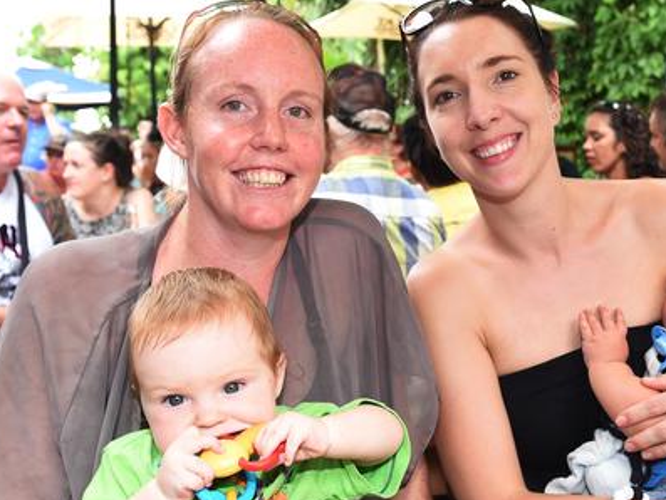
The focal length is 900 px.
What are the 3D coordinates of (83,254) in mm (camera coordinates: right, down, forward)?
(-514, 9, 1890)

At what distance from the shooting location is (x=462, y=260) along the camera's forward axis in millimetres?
2314

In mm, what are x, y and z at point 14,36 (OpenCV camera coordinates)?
(-9831, -6617, 28461)

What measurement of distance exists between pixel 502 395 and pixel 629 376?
13.2 inches

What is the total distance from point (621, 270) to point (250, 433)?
3.82 ft

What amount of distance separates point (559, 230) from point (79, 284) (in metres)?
1.17

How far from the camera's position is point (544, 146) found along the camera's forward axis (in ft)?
7.29

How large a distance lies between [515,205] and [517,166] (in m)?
0.11

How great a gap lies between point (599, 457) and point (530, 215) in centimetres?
61

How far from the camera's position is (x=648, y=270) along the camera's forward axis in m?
2.23

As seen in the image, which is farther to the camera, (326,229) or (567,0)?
(567,0)

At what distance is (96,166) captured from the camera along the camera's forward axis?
20.3ft

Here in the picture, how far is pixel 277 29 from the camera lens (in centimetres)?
191

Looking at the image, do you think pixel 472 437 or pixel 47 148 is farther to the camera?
pixel 47 148

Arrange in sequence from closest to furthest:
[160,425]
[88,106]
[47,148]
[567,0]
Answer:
[160,425] < [47,148] < [567,0] < [88,106]

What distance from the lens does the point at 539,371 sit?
7.09 ft

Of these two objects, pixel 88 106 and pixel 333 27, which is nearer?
pixel 333 27

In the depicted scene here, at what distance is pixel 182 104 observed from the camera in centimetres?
192

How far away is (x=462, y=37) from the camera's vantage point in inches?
86.5

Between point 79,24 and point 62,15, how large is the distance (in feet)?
0.63

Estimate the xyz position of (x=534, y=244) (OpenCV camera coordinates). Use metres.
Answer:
(0.51, -0.01, 2.27)

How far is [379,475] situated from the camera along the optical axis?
171 centimetres

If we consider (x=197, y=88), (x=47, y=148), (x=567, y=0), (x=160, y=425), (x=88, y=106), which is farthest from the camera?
(x=88, y=106)
